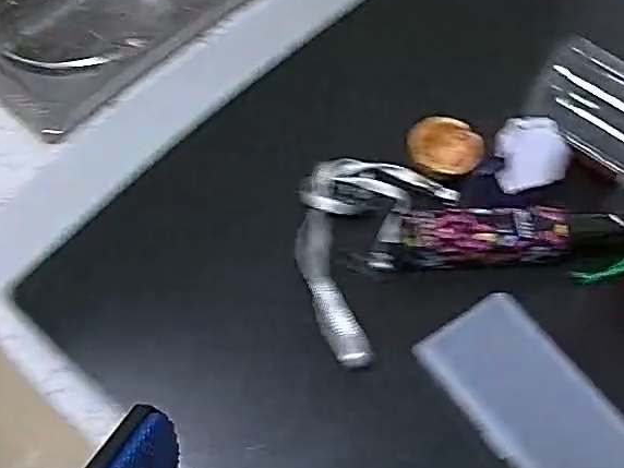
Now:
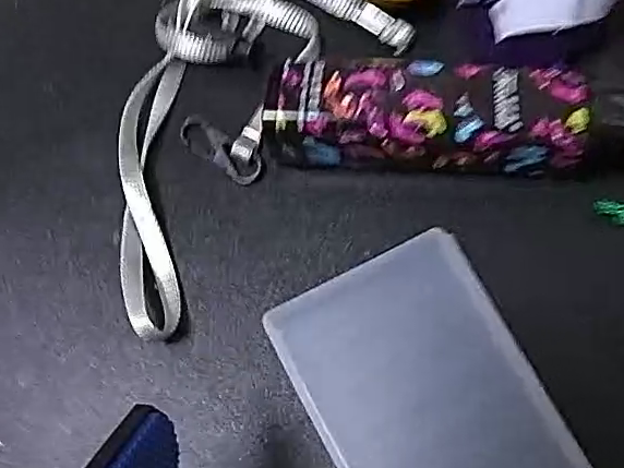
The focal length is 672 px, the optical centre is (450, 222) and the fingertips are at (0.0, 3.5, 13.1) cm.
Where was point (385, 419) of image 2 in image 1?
[495, 388]
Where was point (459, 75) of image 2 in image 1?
[497, 213]
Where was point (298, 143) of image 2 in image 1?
[415, 256]
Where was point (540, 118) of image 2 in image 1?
[541, 231]
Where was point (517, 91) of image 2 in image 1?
[529, 218]
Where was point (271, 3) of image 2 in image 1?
[372, 180]
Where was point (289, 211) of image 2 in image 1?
[412, 293]
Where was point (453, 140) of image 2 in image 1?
[500, 245]
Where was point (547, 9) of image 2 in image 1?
[534, 175]
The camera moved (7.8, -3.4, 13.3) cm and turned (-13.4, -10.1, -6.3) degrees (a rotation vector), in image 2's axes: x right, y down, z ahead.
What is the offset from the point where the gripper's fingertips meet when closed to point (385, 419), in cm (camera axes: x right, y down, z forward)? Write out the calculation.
In image 1: (495, 388)
Lens distortion: small
Without the rotation = (495, 388) rotated by (13.4, 10.1, 6.3) degrees = (604, 240)
Parallax in x = 604 − 385 = 219 px
Pixels from centre = 604 − 450 = 154 px
Depth = (focal length × move right − pixels from centre × move ahead) ÷ parallax = (672 × 7.8 − 154 × 13.3) ÷ 219 = (5241.6 − 2048.2) ÷ 219 = 3193.4 ÷ 219 = 14.6 cm
Right of the camera = (x − centre x) × depth ÷ focal length = (385 − 450) × 14.6 ÷ 672 = -1.4 cm
Down from the camera = (y − centre y) × depth ÷ focal length = (419 − 222) × 14.6 ÷ 672 = 4.3 cm
From the fingertips = (right, down, depth) − fingertips = (-1.4, 4.3, 14.6) − (0.0, 3.5, 13.1) = (-1.4, 0.8, 1.5) cm
If I closed now, would that point be between the fingertips? maybe
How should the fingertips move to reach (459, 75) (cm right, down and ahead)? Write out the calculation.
In image 1: (497, 213)
Lens distortion: small
Without the rotation = (497, 213) rotated by (13.4, 10.1, 6.3) degrees = (632, 62)
Parallax in x = 632 − 459 = 173 px
Pixels from centre = 632 − 450 = 182 px
Depth = (focal length × move right − pixels from centre × move ahead) ÷ parallax = (672 × 7.8 − 182 × 13.3) ÷ 173 = (5241.6 − 2420.6) ÷ 173 = 2821 ÷ 173 = 16.3 cm
Right of the camera = (x − centre x) × depth ÷ focal length = (459 − 450) × 16.3 ÷ 672 = 0.2 cm
Down from the camera = (y − centre y) × depth ÷ focal length = (75 − 222) × 16.3 ÷ 672 = -3.6 cm
From the fingertips = (right, down, depth) − fingertips = (0.2, -3.6, 16.3) − (0.0, 3.5, 13.1) = (0.2, -7.1, 3.2) cm
If I closed now, would that point be between the fingertips? no
